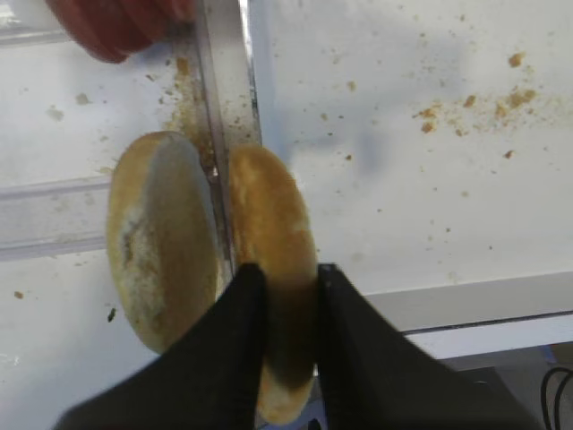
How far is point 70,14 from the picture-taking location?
0.146 meters

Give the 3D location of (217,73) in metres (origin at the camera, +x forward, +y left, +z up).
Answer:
(0.206, 0.033, 0.057)

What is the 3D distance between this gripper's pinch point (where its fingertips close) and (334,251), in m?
0.115

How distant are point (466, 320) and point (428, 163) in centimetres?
8.2

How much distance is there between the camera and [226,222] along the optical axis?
8.99 inches

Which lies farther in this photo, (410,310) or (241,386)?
(410,310)

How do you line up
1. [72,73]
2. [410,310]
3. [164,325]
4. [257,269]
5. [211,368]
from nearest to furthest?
[211,368] < [257,269] < [164,325] < [72,73] < [410,310]

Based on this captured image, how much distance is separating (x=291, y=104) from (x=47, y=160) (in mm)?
121

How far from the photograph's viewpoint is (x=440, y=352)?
259mm

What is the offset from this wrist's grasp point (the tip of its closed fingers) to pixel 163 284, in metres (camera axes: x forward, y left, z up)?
(0.025, 0.042, -0.002)

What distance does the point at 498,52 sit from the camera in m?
0.208

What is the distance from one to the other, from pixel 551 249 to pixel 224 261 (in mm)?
178

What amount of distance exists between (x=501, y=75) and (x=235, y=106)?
0.421 feet

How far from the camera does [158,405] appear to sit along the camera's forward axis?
0.188 feet

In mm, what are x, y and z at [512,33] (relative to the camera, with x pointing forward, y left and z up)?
(205, -104, 75)

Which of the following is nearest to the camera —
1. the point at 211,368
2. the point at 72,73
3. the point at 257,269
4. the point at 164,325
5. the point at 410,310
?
the point at 211,368

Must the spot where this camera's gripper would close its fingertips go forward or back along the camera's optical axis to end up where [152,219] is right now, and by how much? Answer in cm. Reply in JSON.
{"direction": "forward", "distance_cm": 2.0}

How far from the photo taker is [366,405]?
0.189 feet

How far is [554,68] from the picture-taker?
21.1 centimetres

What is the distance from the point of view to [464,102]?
0.214m

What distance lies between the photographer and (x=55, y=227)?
22.3cm

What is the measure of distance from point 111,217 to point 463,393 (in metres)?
0.115

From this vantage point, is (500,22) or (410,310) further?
(410,310)

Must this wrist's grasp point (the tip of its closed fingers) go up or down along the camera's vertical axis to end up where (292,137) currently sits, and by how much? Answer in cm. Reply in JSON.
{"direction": "up", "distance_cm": 5.6}

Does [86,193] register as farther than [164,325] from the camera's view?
Yes

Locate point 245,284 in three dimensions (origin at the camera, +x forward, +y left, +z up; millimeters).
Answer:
(103, 10, -21)
